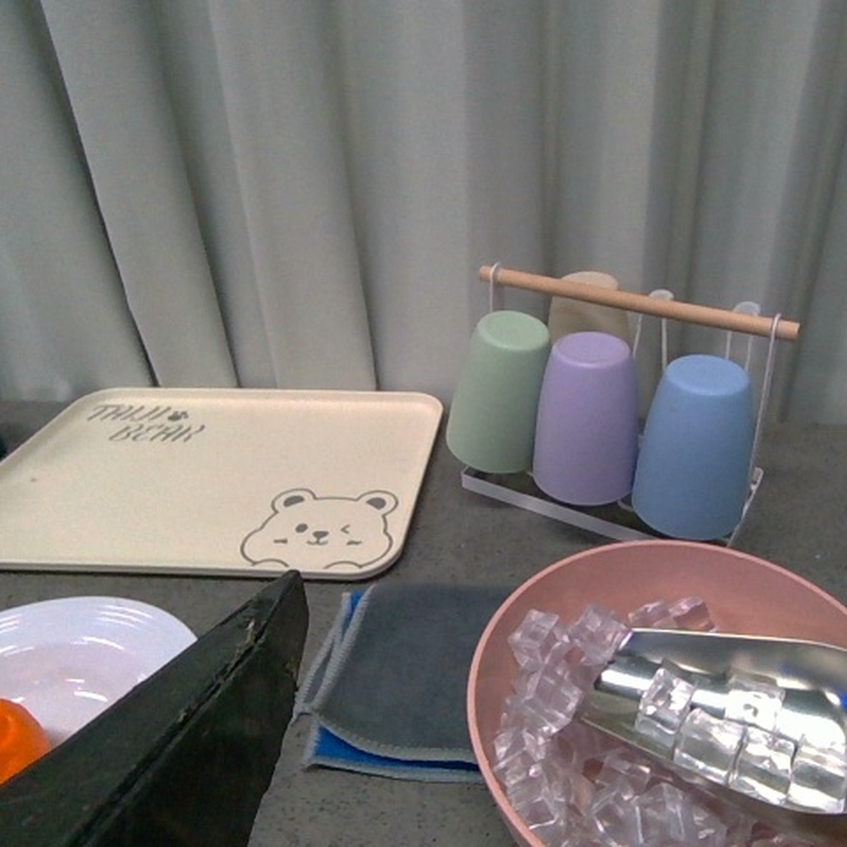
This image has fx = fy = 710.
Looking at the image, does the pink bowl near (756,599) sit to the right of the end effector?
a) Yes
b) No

a) Yes

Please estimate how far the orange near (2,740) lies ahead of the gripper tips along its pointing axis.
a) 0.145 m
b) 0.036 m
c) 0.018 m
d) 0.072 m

a) 0.145 m

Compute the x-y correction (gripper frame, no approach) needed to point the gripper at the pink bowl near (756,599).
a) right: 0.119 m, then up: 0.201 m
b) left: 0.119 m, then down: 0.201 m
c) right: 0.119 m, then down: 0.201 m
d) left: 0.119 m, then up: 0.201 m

c) right: 0.119 m, then down: 0.201 m

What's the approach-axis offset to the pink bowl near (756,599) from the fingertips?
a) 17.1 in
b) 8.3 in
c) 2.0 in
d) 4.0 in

b) 8.3 in

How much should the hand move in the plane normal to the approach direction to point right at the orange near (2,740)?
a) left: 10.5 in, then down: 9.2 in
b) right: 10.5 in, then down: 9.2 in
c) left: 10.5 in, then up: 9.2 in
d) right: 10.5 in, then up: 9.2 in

a) left: 10.5 in, then down: 9.2 in

